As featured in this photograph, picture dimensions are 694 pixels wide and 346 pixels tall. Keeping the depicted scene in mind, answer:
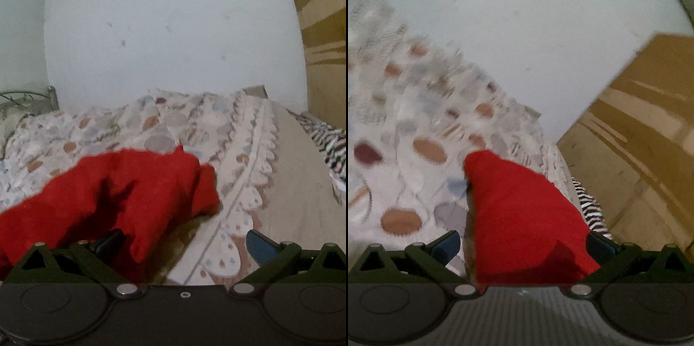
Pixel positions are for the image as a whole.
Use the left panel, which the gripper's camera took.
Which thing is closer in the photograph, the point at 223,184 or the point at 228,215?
the point at 228,215

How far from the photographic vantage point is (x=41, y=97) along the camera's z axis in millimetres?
1614

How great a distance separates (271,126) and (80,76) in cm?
180.6

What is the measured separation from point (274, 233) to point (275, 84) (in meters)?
1.396

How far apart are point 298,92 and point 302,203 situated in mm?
1367

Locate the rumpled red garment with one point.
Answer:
[103,202]

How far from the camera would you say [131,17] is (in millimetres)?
1246

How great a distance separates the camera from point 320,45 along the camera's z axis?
2.362 feet

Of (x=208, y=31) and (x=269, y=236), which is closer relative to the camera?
(x=269, y=236)

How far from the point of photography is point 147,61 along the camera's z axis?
1401 millimetres

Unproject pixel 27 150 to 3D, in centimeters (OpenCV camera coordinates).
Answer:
(-60.0, -10.1, 65.2)

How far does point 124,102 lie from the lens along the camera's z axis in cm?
161.8

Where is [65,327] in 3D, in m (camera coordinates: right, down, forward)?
(-0.028, 0.038, 0.033)

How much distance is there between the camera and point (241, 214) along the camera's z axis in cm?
21.1

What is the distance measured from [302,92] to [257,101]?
0.892m

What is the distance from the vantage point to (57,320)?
34 mm

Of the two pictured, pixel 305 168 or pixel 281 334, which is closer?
pixel 281 334

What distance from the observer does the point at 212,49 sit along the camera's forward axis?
123.0 centimetres
